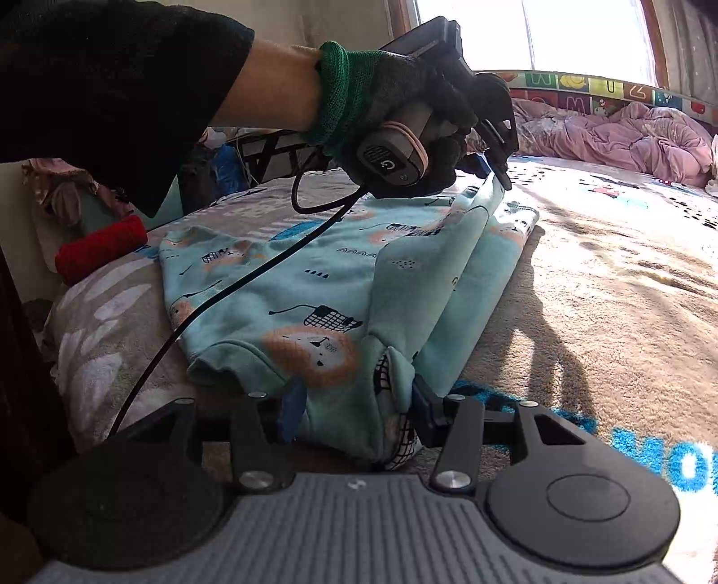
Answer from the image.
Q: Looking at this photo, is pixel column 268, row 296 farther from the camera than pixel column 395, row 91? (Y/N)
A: Y.
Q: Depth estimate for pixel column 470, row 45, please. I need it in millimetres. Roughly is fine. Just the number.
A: 1335
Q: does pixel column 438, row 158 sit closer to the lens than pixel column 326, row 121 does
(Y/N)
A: N.
